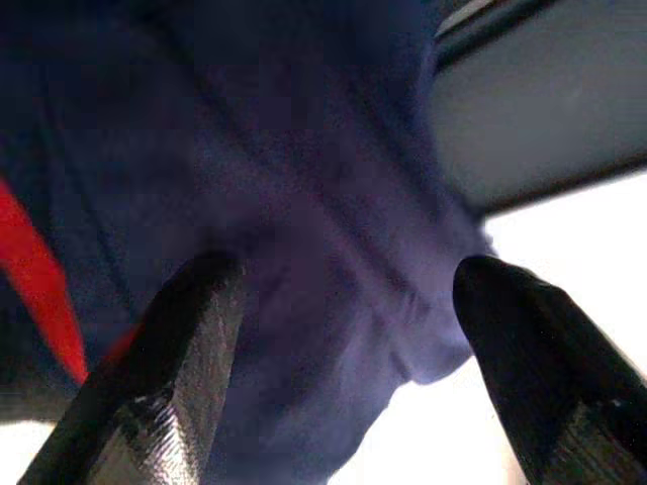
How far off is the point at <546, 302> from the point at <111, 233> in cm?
Estimated: 11.1 cm.
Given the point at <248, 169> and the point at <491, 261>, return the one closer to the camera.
The nearer one is the point at <491, 261>.
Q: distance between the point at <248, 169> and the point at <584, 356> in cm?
My estimate is 9.5 cm.
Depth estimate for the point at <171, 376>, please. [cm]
5.8 cm or so.
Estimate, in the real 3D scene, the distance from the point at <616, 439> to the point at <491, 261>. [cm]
Close to 4.7 cm.
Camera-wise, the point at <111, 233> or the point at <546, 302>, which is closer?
Looks like the point at <546, 302>.
